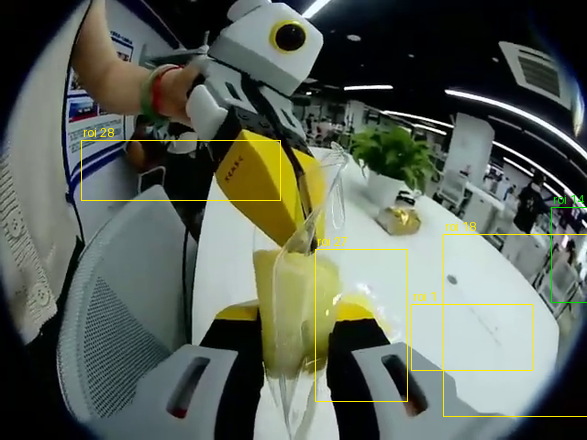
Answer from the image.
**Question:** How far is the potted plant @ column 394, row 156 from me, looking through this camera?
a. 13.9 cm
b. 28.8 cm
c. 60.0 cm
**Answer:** c. 60.0 cm

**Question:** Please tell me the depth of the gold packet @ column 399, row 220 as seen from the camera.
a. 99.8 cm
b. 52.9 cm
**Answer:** b. 52.9 cm

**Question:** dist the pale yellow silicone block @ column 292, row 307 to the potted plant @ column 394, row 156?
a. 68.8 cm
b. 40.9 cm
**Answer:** a. 68.8 cm

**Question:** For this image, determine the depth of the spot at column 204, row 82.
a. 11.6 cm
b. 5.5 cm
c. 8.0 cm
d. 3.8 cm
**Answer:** c. 8.0 cm

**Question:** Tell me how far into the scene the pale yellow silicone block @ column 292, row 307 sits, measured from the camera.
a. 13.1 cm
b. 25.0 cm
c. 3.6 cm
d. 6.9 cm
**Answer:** d. 6.9 cm

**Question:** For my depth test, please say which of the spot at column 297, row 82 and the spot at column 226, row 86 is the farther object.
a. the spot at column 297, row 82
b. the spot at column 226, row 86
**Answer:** a. the spot at column 297, row 82

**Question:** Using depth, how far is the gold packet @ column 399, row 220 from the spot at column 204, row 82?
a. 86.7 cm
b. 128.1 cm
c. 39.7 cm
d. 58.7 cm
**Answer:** d. 58.7 cm

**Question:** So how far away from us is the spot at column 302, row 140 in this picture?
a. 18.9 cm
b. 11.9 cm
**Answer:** b. 11.9 cm

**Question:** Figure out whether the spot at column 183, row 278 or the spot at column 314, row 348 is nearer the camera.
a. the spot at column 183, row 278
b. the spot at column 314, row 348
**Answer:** b. the spot at column 314, row 348

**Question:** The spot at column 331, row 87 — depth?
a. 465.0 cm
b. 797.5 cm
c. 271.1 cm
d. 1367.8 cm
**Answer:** a. 465.0 cm

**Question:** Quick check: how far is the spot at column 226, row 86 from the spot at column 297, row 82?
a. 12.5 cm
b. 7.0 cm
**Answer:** b. 7.0 cm

